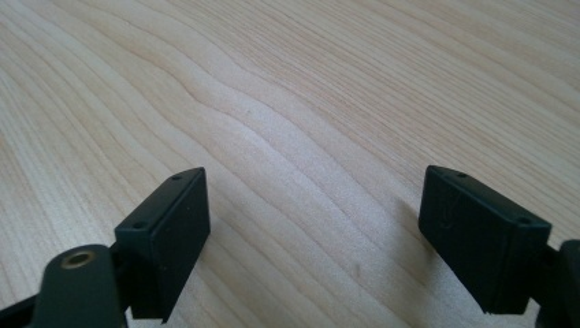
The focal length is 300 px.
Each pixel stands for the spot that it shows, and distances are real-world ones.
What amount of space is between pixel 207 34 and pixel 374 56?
0.086 meters

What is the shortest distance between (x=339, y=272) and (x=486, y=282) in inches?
1.68

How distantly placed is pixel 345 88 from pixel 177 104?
0.249ft

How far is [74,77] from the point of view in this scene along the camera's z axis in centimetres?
13.8

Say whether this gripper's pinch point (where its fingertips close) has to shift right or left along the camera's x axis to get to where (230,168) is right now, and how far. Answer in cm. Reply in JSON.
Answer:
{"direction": "left", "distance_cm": 3.2}

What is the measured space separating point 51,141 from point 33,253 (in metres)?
0.046

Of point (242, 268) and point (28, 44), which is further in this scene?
point (28, 44)

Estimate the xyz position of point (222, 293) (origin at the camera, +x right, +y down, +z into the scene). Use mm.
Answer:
(-21, 41, 94)

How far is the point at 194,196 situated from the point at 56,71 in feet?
0.388

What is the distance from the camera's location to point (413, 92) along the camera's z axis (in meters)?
0.135

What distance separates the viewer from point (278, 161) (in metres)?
0.117

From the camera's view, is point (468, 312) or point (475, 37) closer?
point (468, 312)

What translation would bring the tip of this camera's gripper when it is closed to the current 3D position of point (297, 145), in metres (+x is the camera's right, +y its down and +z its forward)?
(-0.006, -0.014, 0.009)

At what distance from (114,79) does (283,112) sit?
0.082m

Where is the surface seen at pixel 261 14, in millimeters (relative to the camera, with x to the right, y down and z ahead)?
(-15, -82, 163)

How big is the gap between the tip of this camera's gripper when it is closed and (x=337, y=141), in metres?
0.021

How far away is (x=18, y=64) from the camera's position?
0.466ft

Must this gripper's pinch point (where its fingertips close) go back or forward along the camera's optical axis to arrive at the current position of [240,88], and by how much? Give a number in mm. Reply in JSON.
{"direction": "forward", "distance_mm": 24}

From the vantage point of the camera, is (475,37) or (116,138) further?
(475,37)

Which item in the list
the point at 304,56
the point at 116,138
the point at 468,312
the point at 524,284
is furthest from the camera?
the point at 304,56

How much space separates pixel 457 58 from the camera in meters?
0.147

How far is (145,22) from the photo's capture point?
0.521 feet

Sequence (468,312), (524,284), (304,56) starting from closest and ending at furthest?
(524,284)
(468,312)
(304,56)

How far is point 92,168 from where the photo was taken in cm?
11.5

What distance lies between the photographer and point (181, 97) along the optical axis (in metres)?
0.133

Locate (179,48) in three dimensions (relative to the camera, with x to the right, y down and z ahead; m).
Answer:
(-0.055, -0.058, 0.149)

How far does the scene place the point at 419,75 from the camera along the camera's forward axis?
14.1 centimetres
